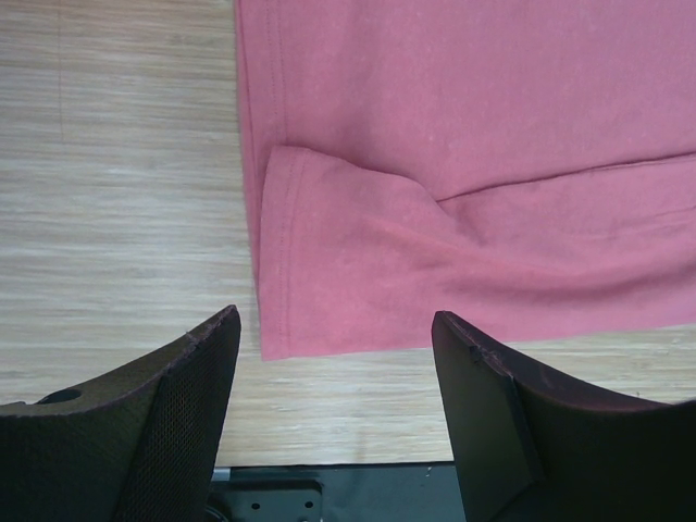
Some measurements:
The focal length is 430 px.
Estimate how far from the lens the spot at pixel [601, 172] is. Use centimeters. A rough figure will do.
Approx. 28 cm
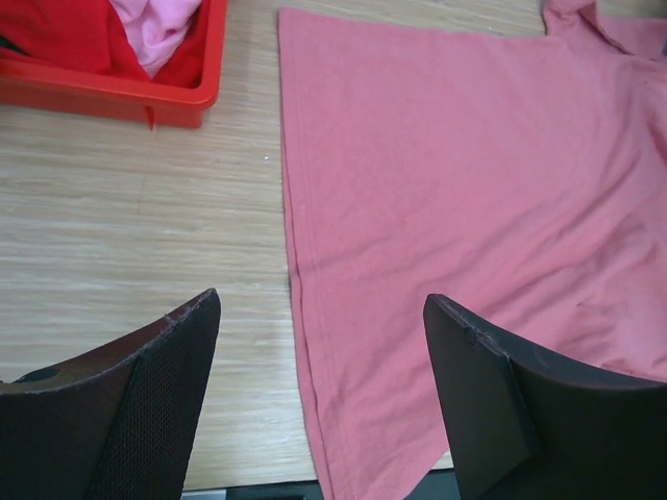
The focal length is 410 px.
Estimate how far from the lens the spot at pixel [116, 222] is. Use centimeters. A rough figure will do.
Approx. 36 cm
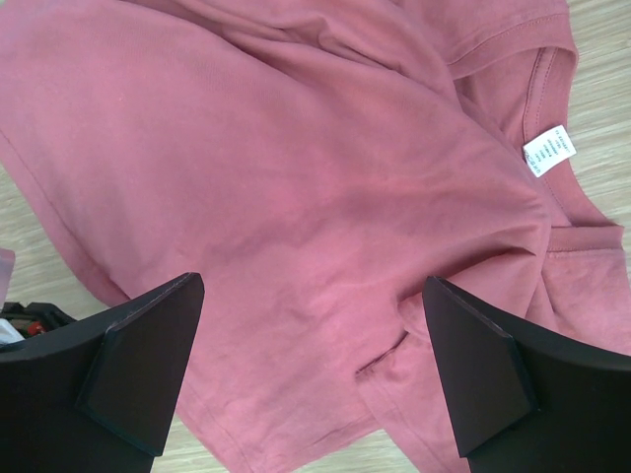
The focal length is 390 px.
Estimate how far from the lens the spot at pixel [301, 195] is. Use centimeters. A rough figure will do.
Approx. 32 cm
